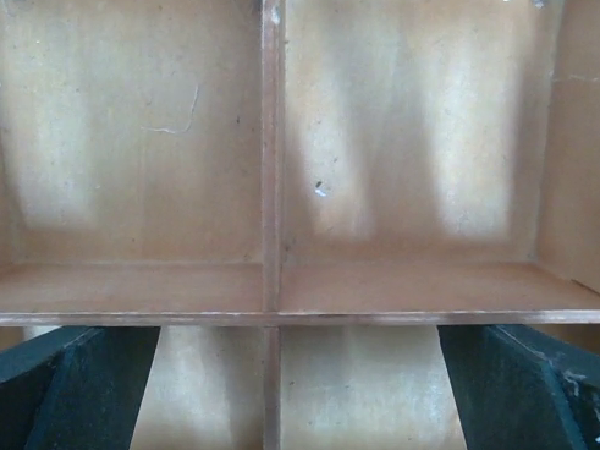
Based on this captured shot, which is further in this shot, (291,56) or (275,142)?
(291,56)

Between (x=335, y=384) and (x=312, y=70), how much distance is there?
0.329ft

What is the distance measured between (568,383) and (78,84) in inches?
5.57

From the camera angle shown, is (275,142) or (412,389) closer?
(275,142)

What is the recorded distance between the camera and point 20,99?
14.0cm

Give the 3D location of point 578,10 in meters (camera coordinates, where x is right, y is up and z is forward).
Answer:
(0.077, 0.059, 0.133)

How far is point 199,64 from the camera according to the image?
0.140 meters

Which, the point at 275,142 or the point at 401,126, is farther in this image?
the point at 401,126

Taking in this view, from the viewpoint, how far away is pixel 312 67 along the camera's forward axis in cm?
14.0

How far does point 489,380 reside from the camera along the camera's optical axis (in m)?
0.107

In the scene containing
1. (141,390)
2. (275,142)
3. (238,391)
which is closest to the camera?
(275,142)

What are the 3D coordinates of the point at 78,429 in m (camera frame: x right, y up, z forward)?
(-0.045, -0.042, 0.096)

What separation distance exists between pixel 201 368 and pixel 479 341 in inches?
3.44

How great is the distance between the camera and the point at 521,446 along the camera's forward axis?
9.2 centimetres

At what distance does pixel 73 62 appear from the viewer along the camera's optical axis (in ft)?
0.455

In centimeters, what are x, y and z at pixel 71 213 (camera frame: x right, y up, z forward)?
(-6.9, 0.3, 14.5)

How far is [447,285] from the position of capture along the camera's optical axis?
0.128 m

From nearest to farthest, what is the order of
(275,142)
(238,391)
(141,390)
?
1. (275,142)
2. (141,390)
3. (238,391)

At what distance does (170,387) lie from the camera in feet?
0.505

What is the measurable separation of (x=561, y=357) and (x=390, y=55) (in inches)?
3.68

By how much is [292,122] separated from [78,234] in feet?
0.239

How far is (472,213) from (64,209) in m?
0.124

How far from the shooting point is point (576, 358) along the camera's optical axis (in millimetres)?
87
